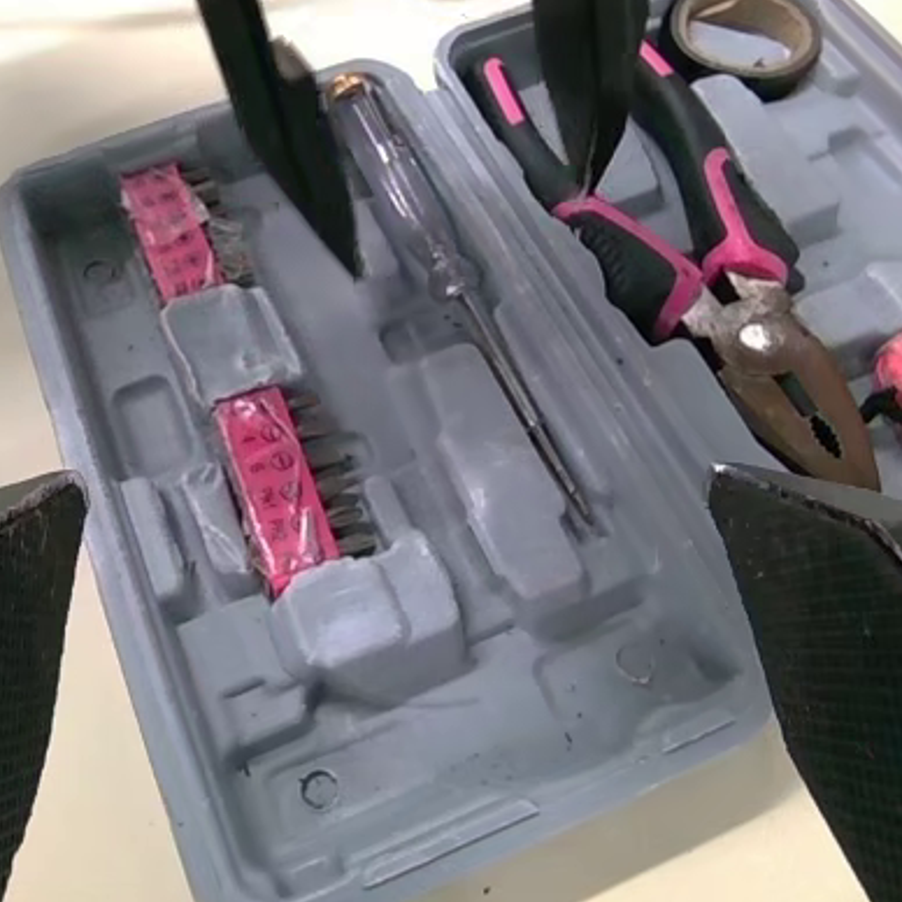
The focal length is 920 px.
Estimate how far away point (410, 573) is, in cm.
18.5
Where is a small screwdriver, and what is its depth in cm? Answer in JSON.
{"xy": [412, 210], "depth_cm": 23.5}
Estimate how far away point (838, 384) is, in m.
0.199
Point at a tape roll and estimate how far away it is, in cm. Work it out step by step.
Position in the image: (738, 8)
Edges: (666, 16), (816, 57)
Size in pixels = √((816 − 666)² + (57 − 16)²) = 156 px
Physical size ≈ 4.2 cm
Distance from the camera = focal length × physical size ÷ size in pixels = 920 × 4.2 ÷ 156 = 24.8 cm
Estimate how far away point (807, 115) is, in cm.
24.8
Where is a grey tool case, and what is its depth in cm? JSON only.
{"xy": [459, 693], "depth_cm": 18.6}
